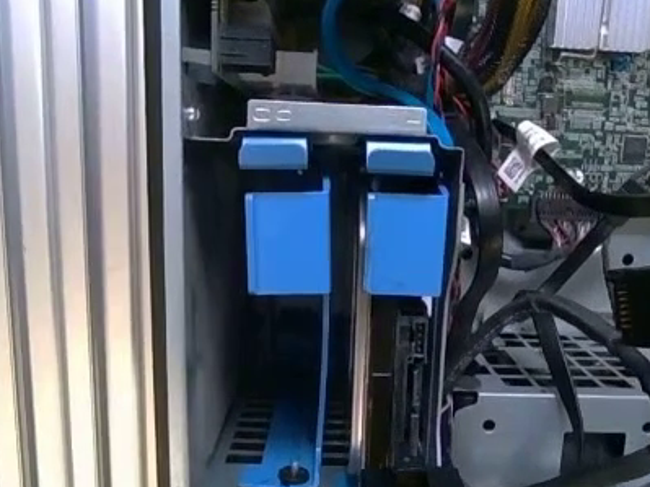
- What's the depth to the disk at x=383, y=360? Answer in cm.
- 17.3 centimetres
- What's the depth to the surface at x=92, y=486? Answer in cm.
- 33.4 centimetres
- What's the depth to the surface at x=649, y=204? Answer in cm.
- 16.9 centimetres
